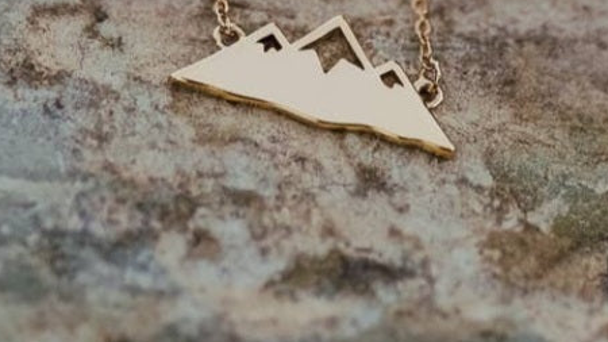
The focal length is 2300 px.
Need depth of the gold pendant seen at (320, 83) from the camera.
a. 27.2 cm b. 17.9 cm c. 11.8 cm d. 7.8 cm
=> b. 17.9 cm
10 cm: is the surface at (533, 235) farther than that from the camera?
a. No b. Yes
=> b. Yes
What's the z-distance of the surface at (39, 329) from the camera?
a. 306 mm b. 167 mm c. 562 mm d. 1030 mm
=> b. 167 mm
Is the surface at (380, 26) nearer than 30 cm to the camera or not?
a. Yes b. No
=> a. Yes
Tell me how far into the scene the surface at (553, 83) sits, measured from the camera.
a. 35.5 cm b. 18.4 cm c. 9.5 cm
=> b. 18.4 cm
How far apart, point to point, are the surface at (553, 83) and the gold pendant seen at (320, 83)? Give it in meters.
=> 0.019 m
